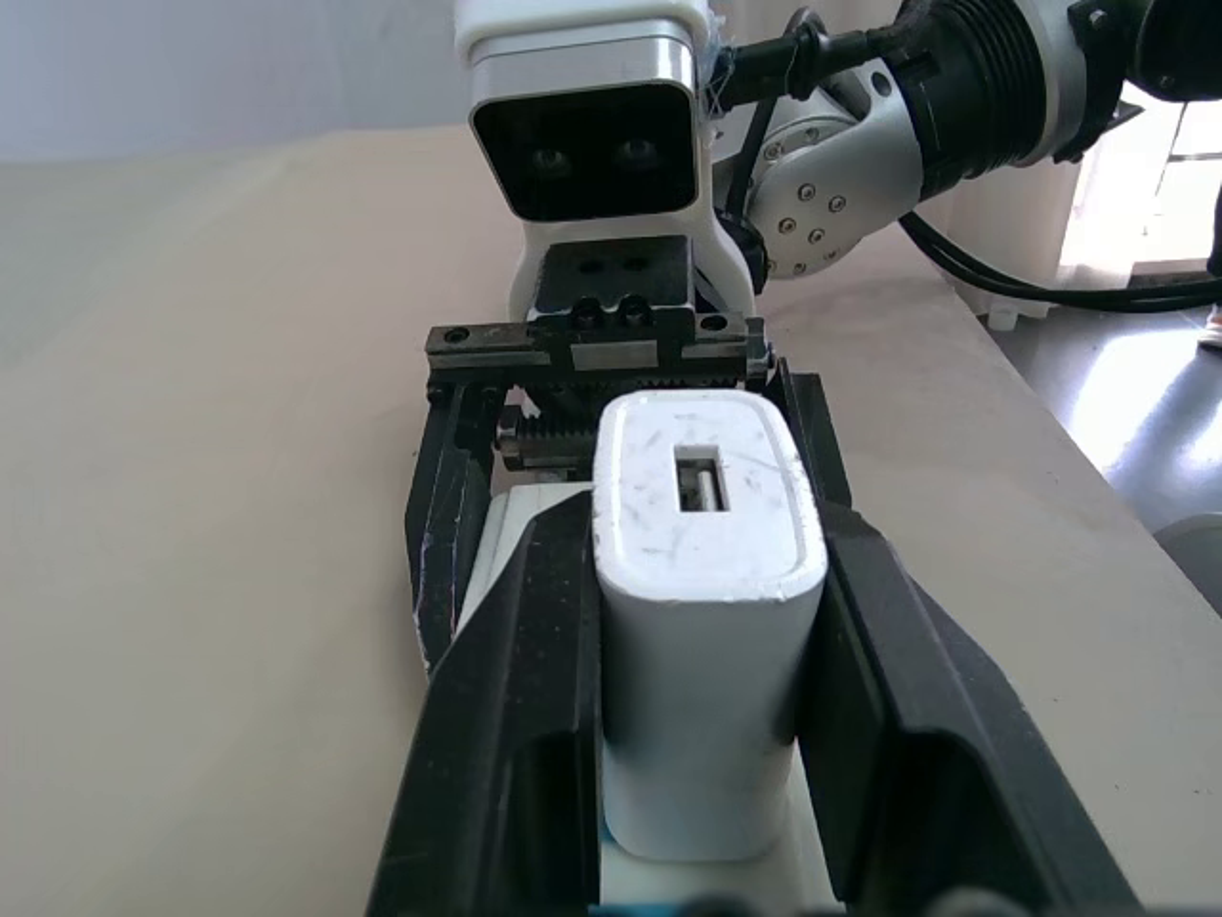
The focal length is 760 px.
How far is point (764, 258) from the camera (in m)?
0.231
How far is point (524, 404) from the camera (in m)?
0.187
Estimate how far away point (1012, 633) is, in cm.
17.0
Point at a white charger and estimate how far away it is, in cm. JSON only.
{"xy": [711, 554], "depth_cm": 7.2}
